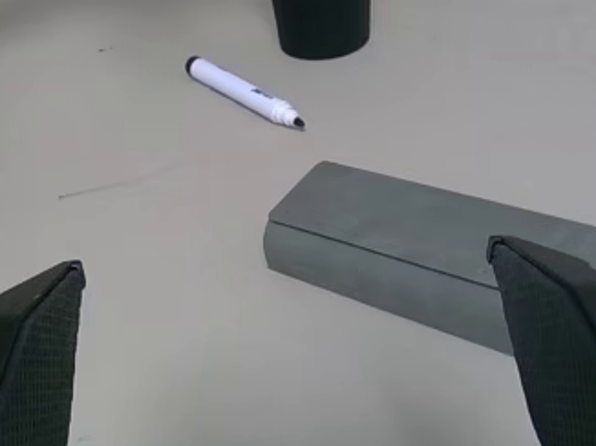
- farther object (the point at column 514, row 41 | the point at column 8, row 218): The point at column 514, row 41.
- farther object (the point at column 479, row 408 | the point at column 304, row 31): The point at column 304, row 31.
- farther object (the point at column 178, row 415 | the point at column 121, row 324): The point at column 121, row 324.
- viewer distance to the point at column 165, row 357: 284 millimeters.
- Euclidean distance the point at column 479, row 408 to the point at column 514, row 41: 289 millimeters.
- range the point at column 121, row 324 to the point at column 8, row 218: 117 millimeters.
